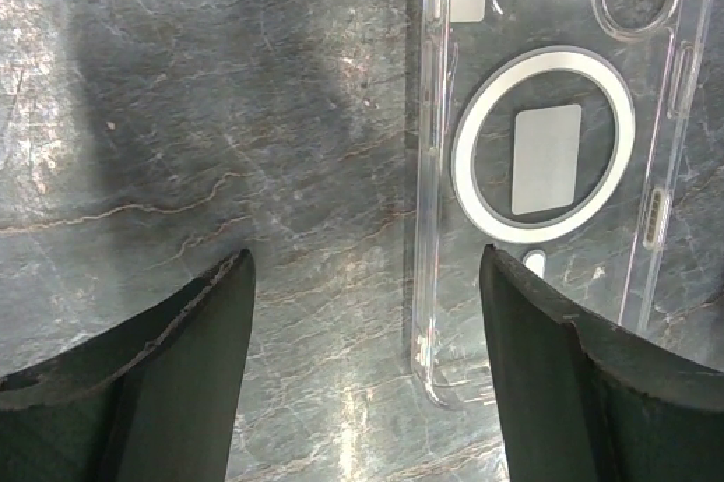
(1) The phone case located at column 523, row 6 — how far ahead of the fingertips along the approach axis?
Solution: Approximately 5.0 centimeters.
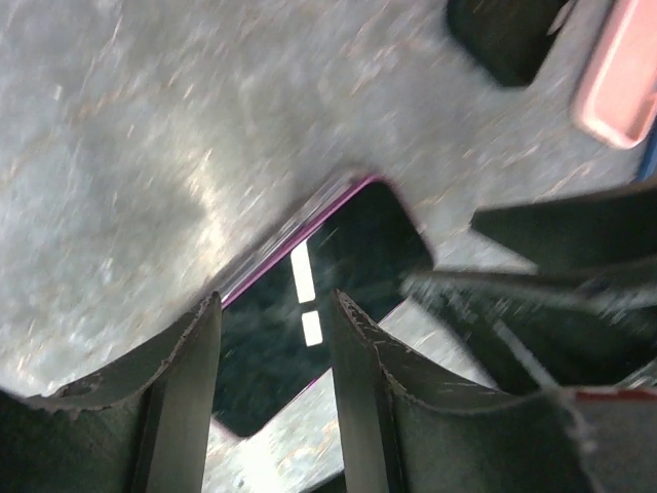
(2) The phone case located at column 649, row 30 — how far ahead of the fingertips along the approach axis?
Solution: Approximately 22.8 centimeters.
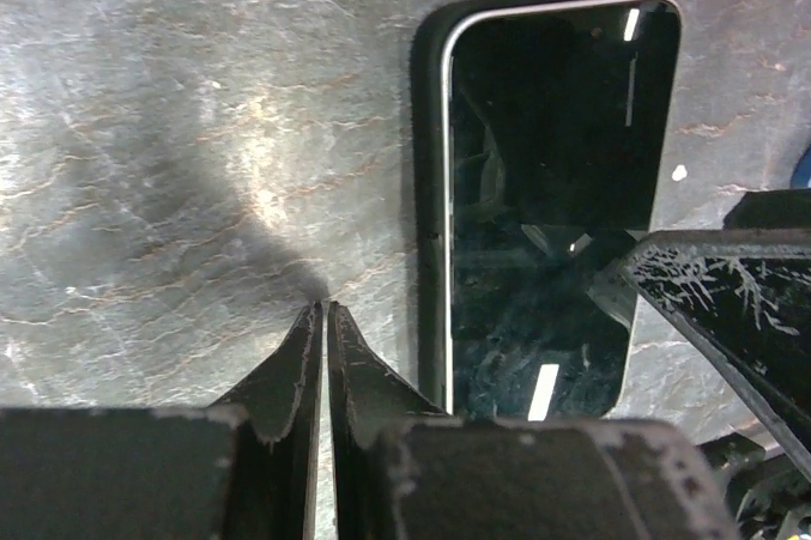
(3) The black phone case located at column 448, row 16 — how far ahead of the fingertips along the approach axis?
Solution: Approximately 4.7 centimeters.
